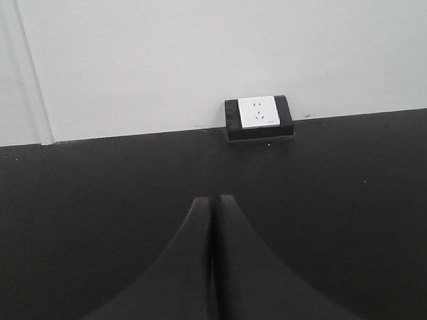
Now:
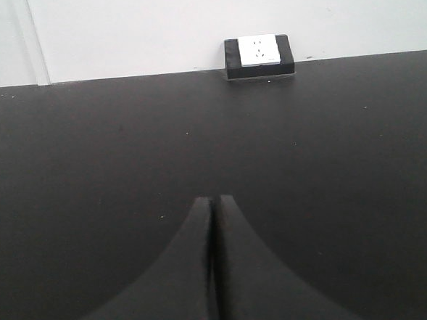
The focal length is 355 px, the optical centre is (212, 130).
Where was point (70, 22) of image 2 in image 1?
[75, 85]
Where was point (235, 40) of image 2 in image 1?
[236, 101]
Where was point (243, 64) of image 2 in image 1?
[243, 126]
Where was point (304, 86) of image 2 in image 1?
[303, 152]
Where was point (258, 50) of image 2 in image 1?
[258, 112]
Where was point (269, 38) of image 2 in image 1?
[268, 100]
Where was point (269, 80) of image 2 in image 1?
[269, 144]
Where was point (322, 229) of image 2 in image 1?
out of view
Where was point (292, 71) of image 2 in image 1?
[291, 133]
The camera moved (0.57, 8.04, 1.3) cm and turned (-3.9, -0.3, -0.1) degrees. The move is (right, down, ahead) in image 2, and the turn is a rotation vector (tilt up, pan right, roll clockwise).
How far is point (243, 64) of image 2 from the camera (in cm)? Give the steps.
Same point in image 1: (243, 126)
Lens distortion: small
With the camera's turn undone = (243, 126) rotated by (3.9, 0.3, 0.1) degrees = (245, 102)
Shift in y = 102 − 64 = 38 px
Pixels from centre = 102 − 130 = -28 px
Depth = (focal length × move down − pixels from centre × move ahead) ÷ shift = (355 × 8.04 − (-28) × 1.3) ÷ 38 = (2854.2 − (-36.4)) ÷ 38 = 2890.6 ÷ 38 = 76.1 cm
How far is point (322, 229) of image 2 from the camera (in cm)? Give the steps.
Same point in image 1: out of view, so can't triangulate
Depth ≈ 33.6 cm
